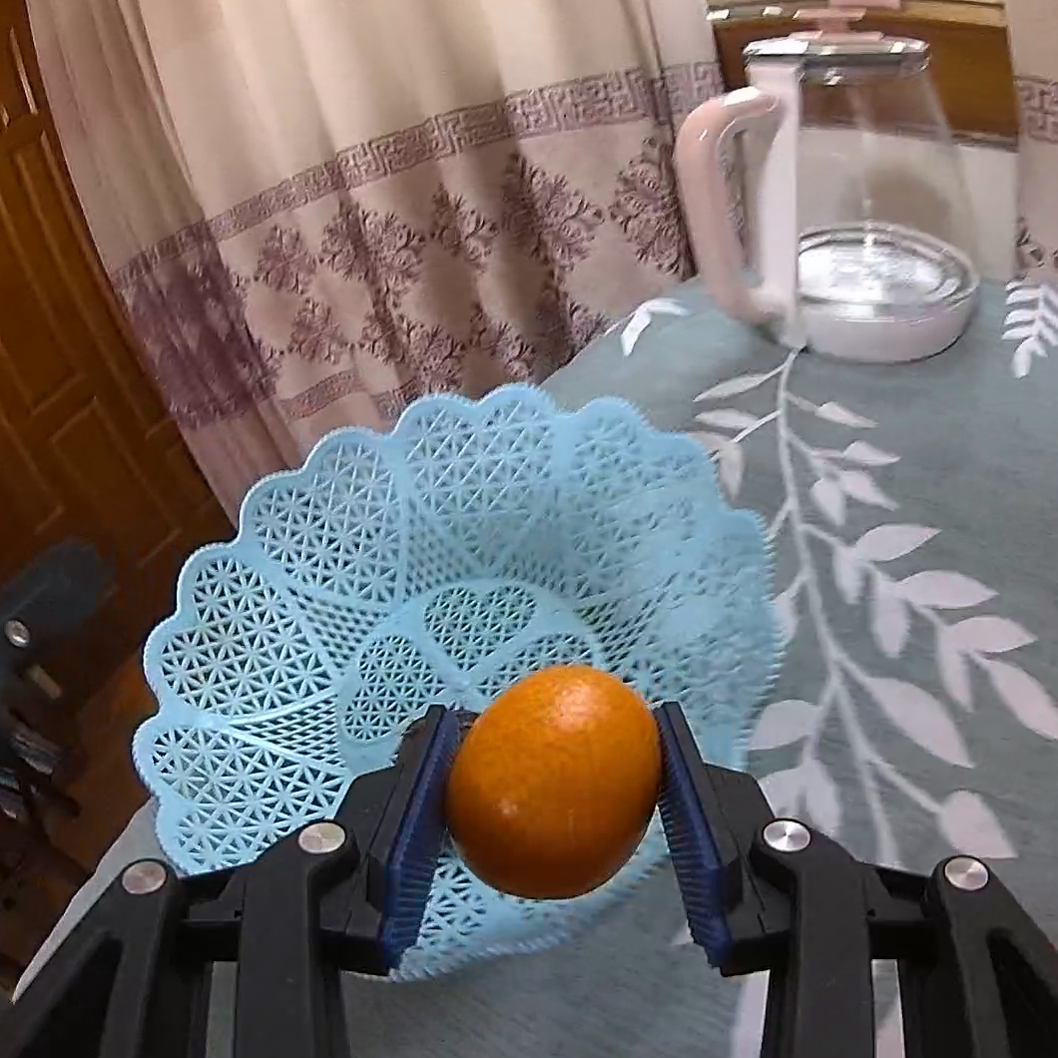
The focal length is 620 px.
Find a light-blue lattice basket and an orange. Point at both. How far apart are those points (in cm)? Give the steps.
Light-blue lattice basket: pixel (461, 551), depth ≈ 25.7 cm
Orange: pixel (556, 772), depth ≈ 9.8 cm
Offset in the image plane ≈ 5.6 cm
Depth offset = 25.7 − 9.8 = 15.9 cm
Distance = √(offset in the image plane² + depth offset²) = √(5.6² + 15.9²) = 16.9 cm
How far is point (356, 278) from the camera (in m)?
0.85
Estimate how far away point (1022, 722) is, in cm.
15.5
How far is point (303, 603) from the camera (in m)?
0.24
